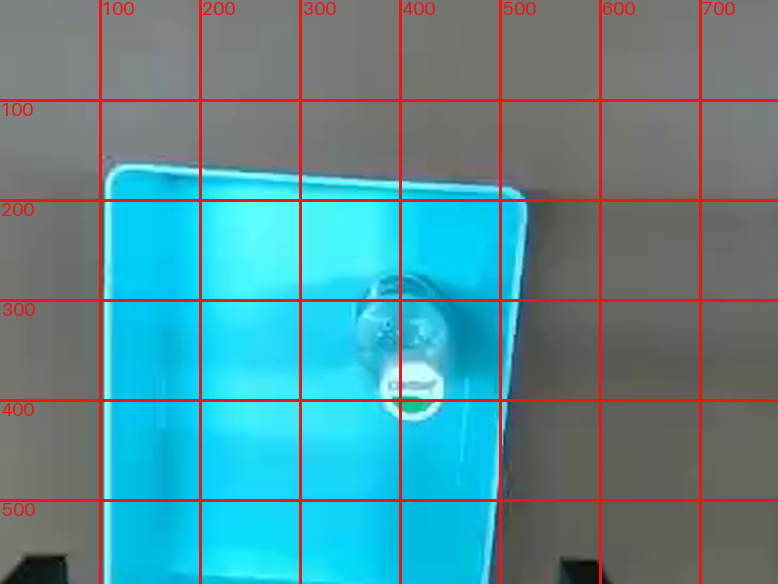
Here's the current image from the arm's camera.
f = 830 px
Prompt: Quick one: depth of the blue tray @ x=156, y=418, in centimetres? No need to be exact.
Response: 58 centimeters

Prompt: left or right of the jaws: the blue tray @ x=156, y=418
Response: left

